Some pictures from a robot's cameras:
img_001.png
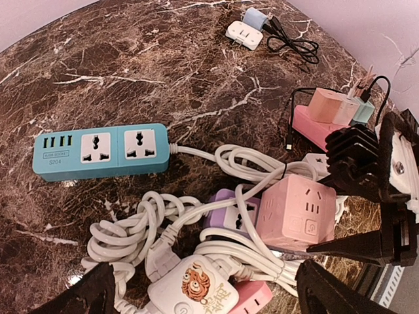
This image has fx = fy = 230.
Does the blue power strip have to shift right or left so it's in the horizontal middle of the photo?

right

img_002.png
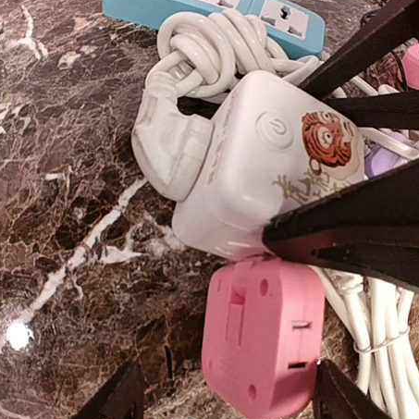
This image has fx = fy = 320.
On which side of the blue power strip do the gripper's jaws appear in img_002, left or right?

left

